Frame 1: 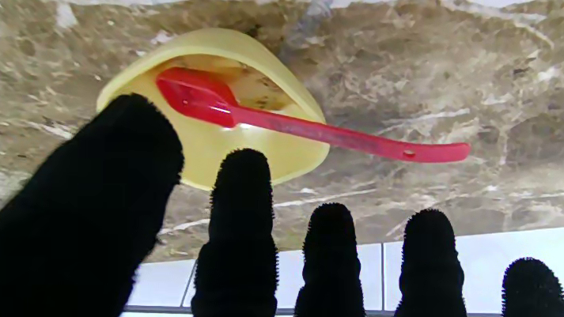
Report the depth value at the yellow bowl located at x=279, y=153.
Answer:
about 248 millimetres
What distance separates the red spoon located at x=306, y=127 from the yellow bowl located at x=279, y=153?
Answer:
about 49 millimetres
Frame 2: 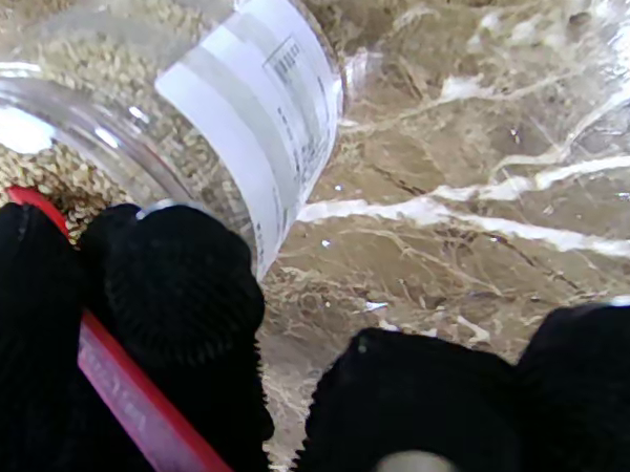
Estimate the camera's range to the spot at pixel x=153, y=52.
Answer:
about 112 millimetres
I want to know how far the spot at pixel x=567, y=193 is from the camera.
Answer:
about 175 millimetres
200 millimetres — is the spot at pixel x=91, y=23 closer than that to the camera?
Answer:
yes
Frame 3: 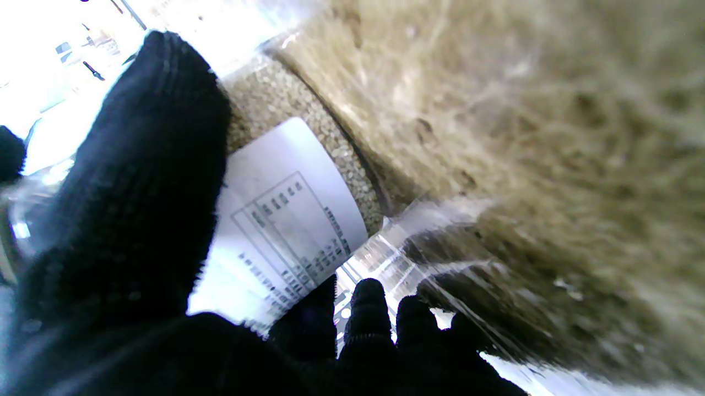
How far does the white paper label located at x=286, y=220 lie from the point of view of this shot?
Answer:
about 75 millimetres
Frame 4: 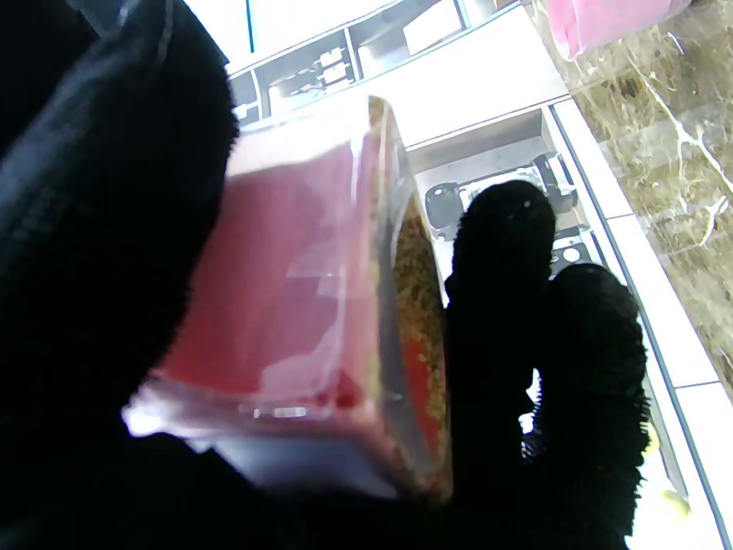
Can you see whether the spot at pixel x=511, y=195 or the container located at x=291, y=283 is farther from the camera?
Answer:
the spot at pixel x=511, y=195
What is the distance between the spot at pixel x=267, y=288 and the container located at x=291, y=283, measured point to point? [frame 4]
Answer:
about 5 millimetres
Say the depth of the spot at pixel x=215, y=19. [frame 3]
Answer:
about 113 millimetres
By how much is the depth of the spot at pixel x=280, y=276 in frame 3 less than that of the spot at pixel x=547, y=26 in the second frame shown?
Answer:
71 millimetres
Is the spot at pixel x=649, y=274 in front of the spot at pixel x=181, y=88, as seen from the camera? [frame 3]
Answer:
yes
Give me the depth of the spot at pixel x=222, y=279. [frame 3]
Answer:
about 73 millimetres
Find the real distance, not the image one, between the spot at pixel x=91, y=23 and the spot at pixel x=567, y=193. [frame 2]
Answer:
about 131 millimetres
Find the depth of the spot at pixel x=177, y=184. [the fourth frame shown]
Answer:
about 64 millimetres
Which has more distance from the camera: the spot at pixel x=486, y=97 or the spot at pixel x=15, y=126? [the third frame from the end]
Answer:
the spot at pixel x=486, y=97
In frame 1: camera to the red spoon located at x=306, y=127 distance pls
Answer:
about 203 millimetres
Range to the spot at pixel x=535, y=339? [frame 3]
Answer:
about 79 millimetres
